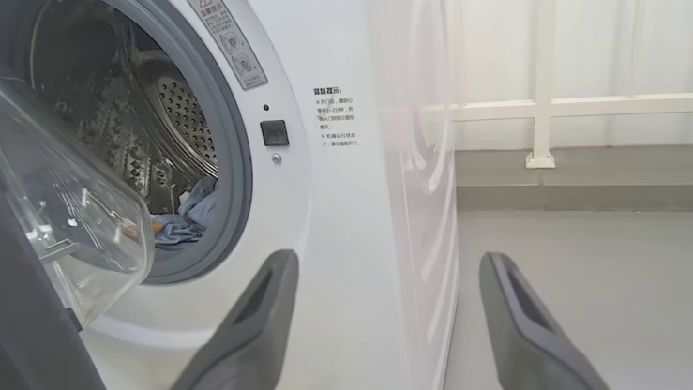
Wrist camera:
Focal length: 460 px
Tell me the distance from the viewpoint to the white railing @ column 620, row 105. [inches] About 38.8 in
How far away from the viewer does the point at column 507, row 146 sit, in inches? About 47.0 in
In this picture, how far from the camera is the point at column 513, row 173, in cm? About 110.2 cm
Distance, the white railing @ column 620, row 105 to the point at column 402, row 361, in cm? About 86.4 cm
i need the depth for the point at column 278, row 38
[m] About 0.324 m
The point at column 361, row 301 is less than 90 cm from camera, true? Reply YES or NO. YES
